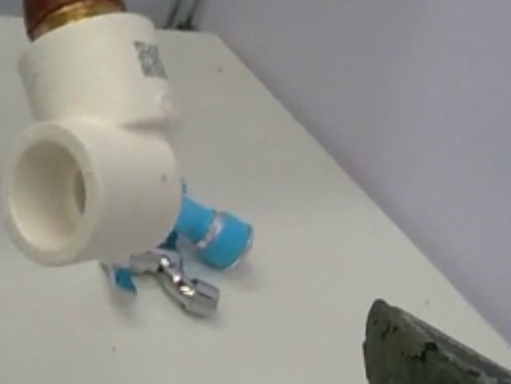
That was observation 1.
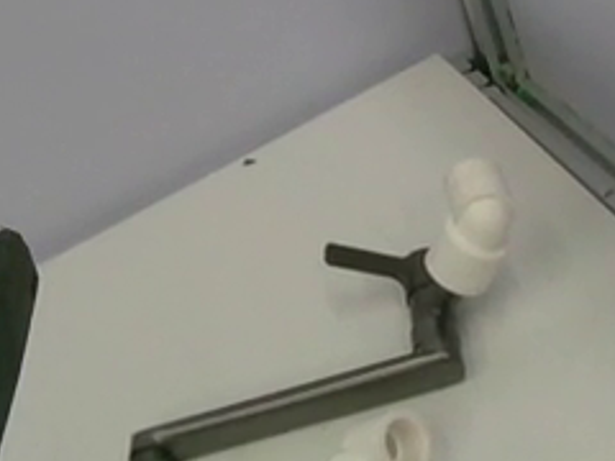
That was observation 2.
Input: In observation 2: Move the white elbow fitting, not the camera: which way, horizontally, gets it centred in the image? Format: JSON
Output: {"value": "left"}
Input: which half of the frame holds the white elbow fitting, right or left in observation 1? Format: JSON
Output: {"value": "left"}
